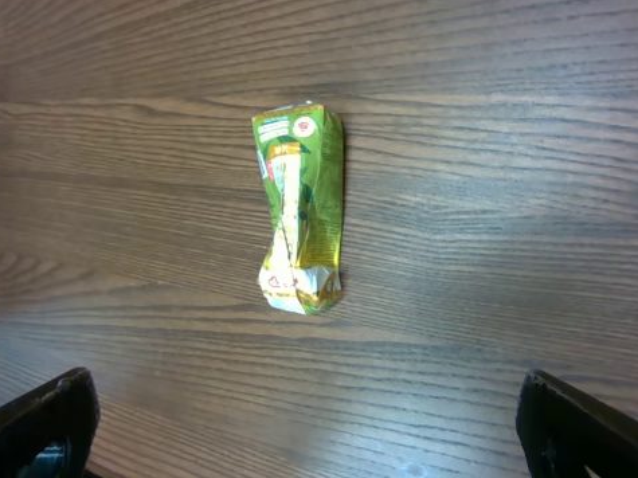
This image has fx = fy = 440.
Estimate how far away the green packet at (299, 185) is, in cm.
29.4
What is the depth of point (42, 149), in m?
0.445
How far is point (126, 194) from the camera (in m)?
0.401
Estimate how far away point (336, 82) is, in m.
0.315
